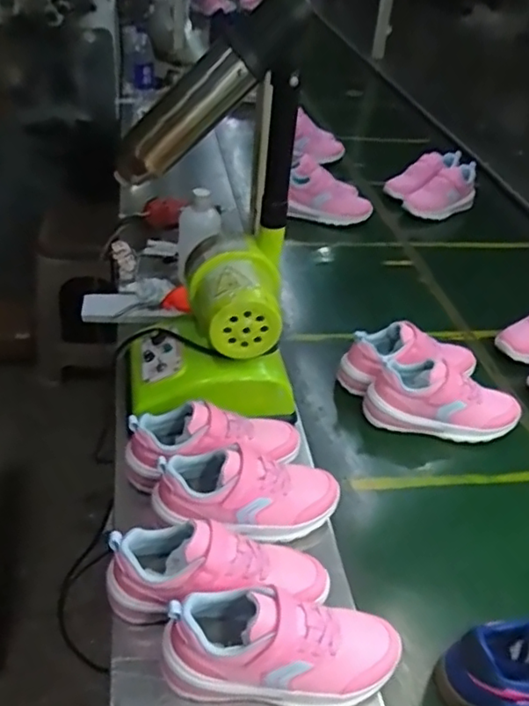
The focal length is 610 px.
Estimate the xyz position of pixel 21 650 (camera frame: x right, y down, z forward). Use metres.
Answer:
(-0.506, 0.619, 1.239)

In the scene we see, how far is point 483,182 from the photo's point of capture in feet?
5.184

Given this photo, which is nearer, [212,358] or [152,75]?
[212,358]

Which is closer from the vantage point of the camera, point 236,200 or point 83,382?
point 236,200

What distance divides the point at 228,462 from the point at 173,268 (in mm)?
568

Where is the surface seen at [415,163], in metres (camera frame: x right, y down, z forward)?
(0.382, -0.478, 1.566)

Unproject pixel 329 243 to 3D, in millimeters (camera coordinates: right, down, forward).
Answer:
(143, -237, 1339)

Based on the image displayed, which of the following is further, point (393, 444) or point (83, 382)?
point (83, 382)

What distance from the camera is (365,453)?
3.139 ft

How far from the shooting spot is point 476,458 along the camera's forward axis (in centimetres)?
93.0

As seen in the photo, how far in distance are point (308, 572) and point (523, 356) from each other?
2.032ft

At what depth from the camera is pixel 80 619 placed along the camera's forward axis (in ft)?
4.294

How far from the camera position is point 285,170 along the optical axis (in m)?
0.767

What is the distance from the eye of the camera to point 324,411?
94.7 centimetres

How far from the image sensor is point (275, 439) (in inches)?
31.09

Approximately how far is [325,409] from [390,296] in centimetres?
39.7

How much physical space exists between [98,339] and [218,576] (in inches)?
50.55

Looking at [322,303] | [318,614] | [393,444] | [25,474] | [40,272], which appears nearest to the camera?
[318,614]

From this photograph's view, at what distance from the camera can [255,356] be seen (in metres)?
0.816

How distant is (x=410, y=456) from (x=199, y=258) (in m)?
0.448

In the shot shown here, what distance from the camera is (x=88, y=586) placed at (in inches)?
53.83

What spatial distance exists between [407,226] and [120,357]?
0.884 meters

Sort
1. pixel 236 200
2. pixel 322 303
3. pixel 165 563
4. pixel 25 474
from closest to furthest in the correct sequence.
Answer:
1. pixel 165 563
2. pixel 322 303
3. pixel 236 200
4. pixel 25 474
